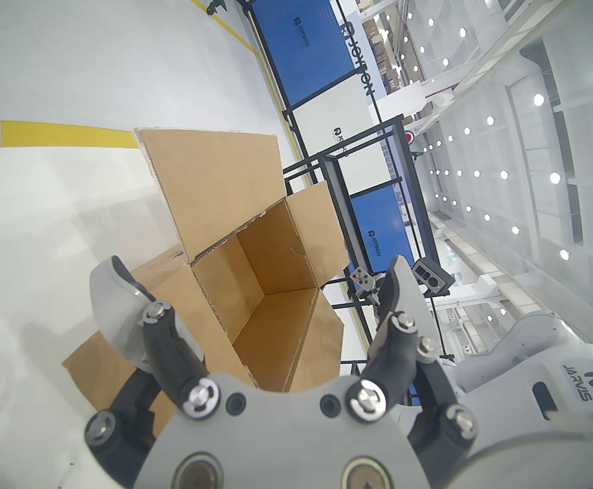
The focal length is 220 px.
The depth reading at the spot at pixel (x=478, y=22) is 2.9 metres.
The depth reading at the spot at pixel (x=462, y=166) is 4.9 metres.
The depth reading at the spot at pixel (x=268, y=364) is 0.4 metres.
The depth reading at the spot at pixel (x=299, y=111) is 3.0 metres.
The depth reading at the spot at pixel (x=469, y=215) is 5.2 metres.
